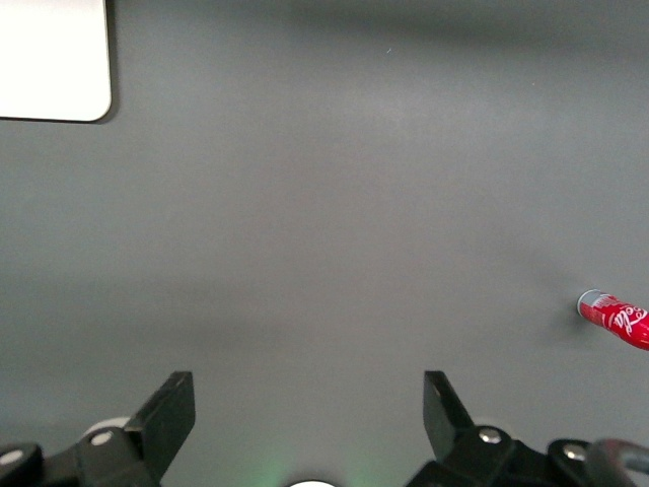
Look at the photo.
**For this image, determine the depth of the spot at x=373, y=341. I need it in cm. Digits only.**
63.7

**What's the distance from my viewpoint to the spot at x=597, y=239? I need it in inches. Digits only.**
24.6

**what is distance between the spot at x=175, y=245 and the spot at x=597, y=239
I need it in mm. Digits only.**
668

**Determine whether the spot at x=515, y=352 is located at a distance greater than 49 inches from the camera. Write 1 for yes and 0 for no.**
0

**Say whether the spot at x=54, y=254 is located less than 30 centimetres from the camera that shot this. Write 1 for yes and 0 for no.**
0

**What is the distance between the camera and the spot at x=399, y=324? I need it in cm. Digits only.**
63.4

